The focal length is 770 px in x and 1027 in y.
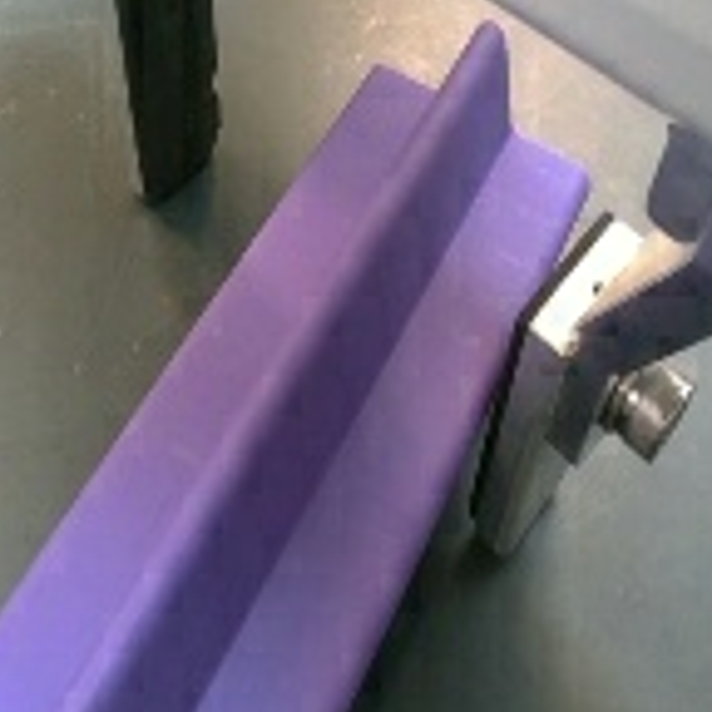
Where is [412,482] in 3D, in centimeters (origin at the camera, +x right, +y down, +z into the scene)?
(0.8, 1.4, 11.7)

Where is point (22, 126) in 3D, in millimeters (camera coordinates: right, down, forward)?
(-78, -41, 179)

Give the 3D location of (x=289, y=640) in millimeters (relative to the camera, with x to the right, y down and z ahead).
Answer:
(-9, 30, 105)

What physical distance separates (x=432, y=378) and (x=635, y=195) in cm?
7.7

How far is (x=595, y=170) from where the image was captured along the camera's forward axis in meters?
0.18

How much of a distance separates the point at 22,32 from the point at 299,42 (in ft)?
0.23

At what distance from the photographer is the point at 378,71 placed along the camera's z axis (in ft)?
0.55

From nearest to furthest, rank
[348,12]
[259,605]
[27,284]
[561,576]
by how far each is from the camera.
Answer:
[259,605], [561,576], [27,284], [348,12]

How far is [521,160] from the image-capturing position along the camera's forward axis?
0.15 metres

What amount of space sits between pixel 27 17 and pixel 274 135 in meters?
0.07

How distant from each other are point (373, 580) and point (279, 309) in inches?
1.61

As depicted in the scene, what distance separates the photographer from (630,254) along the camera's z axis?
112 millimetres

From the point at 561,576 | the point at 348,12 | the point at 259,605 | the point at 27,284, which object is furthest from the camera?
the point at 348,12

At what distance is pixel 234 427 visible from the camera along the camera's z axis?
0.340 feet

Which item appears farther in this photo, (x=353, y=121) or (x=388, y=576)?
(x=353, y=121)

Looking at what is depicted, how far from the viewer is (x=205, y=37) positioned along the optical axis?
0.17 m

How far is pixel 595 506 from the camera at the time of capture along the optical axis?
0.458 feet

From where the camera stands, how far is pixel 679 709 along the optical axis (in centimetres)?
12.3

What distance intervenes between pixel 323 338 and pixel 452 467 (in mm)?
27

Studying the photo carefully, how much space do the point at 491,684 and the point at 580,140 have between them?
0.10 metres

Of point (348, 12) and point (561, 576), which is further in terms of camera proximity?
point (348, 12)

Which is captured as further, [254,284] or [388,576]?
[254,284]

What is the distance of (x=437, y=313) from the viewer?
131 millimetres
